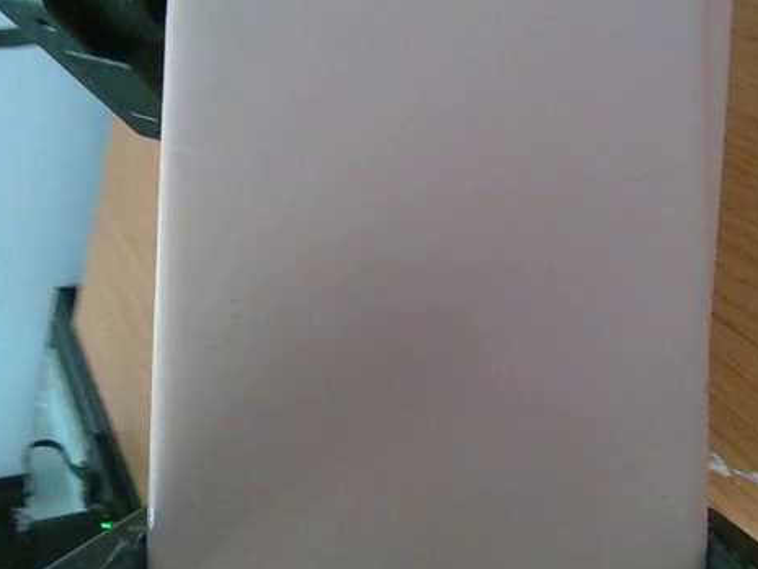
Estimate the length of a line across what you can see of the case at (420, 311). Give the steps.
Actual span: about 5.8 cm
Edges: (155, 301), (709, 322)
Span in the image = sqrt((709 - 155)^2 + (322 - 301)^2) = 554 px
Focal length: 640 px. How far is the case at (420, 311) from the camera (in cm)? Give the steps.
Depth = focal length * actual span / span in the image = 640 * 5.8 / 554 = 6.7 cm
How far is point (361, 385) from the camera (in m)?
0.068
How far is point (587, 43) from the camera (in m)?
0.065
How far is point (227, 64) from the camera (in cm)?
6.5
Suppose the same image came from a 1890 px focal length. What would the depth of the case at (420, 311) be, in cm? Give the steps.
Depth = focal length * actual span / span in the image = 1890 * 5.8 / 554 = 19.8 cm
